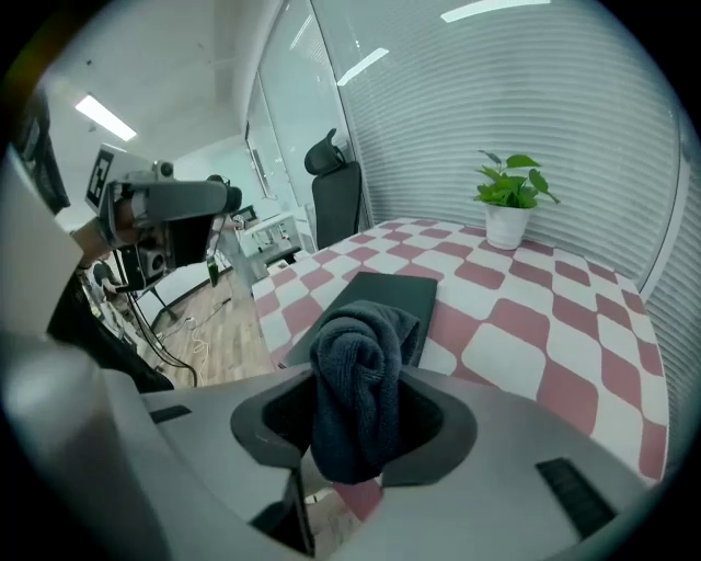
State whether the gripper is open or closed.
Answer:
Closed around a cloth
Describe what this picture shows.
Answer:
A gripper holds a dark blue cloth near a table with a pink and white checkered covering, on which sit a dark flat rectangular object and a potted green plant, with an office chair and more of the room in the background.
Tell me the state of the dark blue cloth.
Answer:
The cloth is bunched up and held between the gripper's jaws.
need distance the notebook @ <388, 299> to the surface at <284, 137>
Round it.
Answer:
174 centimeters
